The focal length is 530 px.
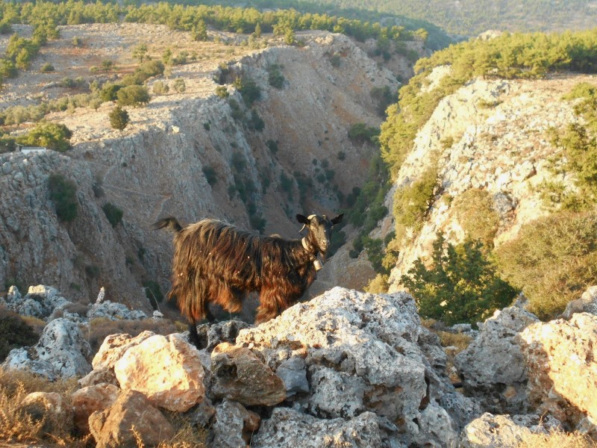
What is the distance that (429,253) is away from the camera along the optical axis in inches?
1110

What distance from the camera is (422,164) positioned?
3838 cm

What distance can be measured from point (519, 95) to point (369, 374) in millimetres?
35732

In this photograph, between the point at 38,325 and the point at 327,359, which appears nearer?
the point at 327,359

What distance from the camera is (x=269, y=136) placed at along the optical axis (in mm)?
57188

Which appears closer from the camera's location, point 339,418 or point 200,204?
point 339,418

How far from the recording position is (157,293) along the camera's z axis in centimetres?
2986

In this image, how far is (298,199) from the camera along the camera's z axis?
54.1m

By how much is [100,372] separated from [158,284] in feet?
86.9

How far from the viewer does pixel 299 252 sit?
905 centimetres

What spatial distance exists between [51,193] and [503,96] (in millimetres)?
29657

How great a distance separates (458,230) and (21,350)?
23570 mm

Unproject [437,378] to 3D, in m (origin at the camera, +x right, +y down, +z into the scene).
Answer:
(1.54, 1.71, 5.91)

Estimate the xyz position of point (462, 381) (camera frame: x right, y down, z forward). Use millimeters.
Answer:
(2072, 1987, 6758)

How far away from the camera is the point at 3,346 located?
10.1m

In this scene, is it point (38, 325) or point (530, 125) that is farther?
point (530, 125)

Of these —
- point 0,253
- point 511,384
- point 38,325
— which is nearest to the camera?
point 511,384

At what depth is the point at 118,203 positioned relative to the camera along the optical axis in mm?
31531

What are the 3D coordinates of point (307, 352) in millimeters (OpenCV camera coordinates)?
(102, 1408, 5844)

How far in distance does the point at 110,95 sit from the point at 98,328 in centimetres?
3460

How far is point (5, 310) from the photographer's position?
12031 millimetres

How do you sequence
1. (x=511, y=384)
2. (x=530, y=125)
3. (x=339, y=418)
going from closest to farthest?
(x=339, y=418), (x=511, y=384), (x=530, y=125)

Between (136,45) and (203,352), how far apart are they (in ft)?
204
